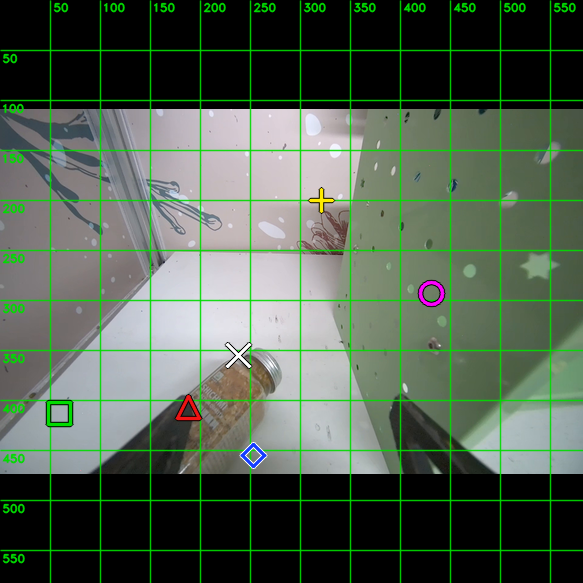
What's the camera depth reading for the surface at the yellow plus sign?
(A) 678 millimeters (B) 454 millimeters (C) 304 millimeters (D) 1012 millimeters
(B)
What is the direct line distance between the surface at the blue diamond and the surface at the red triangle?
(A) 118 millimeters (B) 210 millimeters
(A)
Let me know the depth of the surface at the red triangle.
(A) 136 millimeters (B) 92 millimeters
(B)
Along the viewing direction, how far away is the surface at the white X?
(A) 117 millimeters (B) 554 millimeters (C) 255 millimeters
(C)
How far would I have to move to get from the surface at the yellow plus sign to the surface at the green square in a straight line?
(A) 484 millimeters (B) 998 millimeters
(A)
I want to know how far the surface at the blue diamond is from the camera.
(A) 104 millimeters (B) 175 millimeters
(B)
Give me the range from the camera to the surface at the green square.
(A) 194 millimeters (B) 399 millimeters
(A)
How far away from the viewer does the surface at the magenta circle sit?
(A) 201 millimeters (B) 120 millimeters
(B)
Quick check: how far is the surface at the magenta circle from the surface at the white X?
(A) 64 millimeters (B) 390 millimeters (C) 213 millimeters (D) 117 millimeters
(C)
